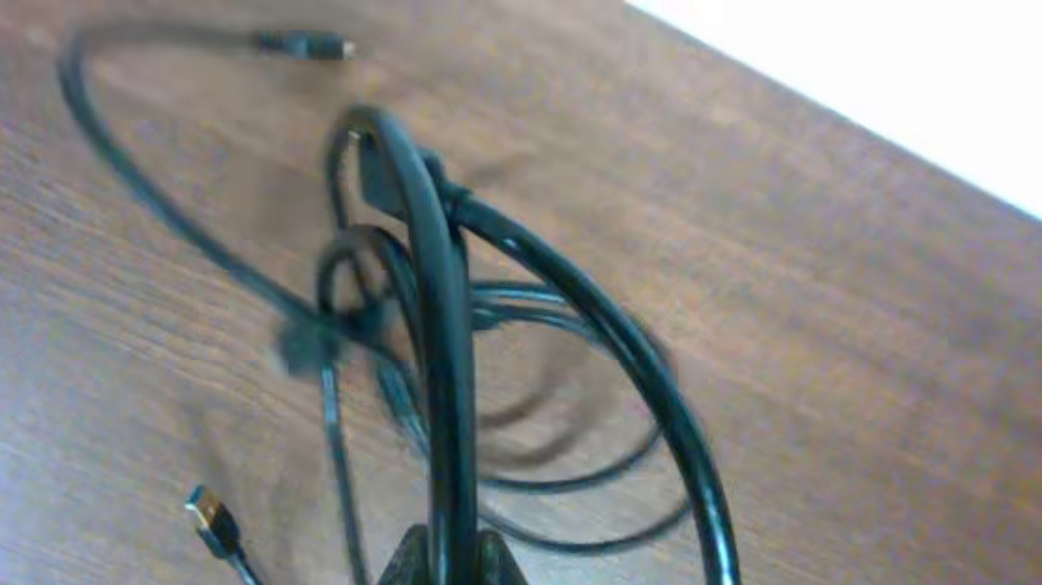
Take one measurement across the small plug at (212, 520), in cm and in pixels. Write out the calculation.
True span ≈ 3.4 cm
Edges: (193, 491), (235, 553)
Span in pixels = sqrt((235 - 193)^2 + (553 - 491)^2) = 75 px
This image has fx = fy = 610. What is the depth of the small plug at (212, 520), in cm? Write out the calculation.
Depth = focal length * true span / span in pixels = 610 * 3.4 / 75 = 27.7 cm
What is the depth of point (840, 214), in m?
0.307
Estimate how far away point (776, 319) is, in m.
0.302
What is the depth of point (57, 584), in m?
0.266
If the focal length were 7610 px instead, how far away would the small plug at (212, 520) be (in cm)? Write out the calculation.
Depth = focal length * true span / span in pixels = 7610 * 3.4 / 75 = 345.0 cm
